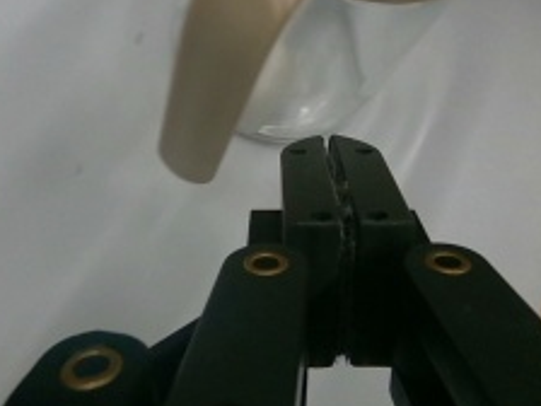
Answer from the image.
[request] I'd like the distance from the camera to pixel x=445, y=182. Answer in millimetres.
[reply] About 200 mm.
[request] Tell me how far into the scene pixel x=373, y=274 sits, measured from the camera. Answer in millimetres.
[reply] About 85 mm.
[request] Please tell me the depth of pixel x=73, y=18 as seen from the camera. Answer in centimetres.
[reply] About 18.4 cm.
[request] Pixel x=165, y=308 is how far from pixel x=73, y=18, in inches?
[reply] About 4.2 in.
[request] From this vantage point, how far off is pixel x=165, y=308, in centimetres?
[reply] About 15.7 cm.
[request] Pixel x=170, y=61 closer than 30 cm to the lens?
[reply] Yes.
